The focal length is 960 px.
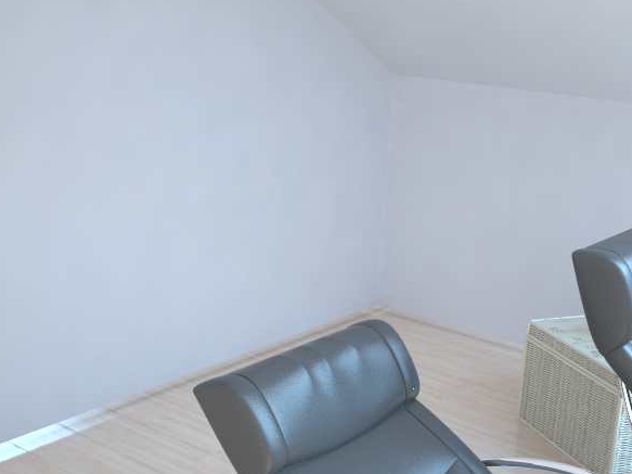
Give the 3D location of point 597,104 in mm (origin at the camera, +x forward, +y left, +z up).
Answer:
(5020, -1495, 703)

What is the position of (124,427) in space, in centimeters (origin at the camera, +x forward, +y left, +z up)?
(440, 86, -86)

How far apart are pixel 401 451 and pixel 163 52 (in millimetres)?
2349

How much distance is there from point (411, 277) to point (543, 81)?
5.05 feet

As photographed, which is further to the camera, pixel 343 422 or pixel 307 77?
pixel 307 77

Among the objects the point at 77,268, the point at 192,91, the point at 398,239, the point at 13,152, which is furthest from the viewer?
the point at 398,239

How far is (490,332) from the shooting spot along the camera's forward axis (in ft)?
18.6

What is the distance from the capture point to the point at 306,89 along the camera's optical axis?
5.22m

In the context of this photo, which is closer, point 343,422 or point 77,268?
point 343,422

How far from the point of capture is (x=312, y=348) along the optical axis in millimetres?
2793

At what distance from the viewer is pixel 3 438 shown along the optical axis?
13.6ft

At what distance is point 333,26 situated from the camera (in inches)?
208

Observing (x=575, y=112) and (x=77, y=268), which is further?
(x=575, y=112)

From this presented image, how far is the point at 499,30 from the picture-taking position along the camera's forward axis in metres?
4.65

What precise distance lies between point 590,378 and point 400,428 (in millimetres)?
1506

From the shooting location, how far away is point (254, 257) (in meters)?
5.15

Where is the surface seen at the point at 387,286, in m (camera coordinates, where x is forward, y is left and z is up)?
(6.10, -0.46, -0.32)

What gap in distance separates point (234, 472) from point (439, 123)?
256 centimetres

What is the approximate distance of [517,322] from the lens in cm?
554

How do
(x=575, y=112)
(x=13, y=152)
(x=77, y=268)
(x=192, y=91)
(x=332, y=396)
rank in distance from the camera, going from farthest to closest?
(x=575, y=112)
(x=192, y=91)
(x=77, y=268)
(x=13, y=152)
(x=332, y=396)

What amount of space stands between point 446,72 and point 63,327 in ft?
8.41

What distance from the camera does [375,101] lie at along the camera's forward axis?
5729mm

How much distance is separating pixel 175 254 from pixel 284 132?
93 cm
